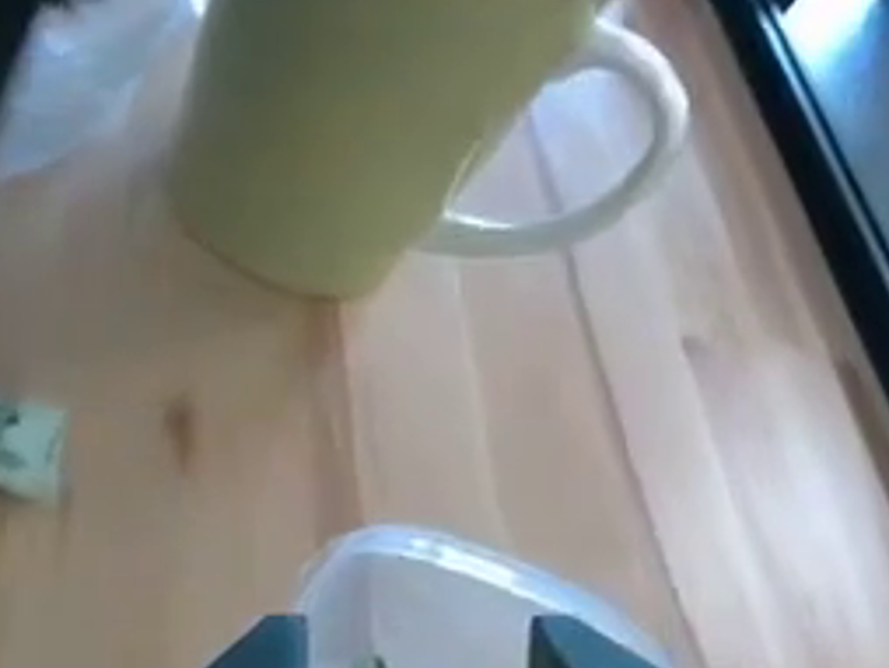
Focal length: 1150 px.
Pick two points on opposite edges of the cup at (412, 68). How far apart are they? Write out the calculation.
Actual size ≈ 11.4 cm
Opposite edges: (178, 124), (604, 24)
Size in pixels = √((604 - 178)² + (124 - 24)²) = 438 px
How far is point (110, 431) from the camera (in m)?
0.276
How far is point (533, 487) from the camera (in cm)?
32.4
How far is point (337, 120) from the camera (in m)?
0.283
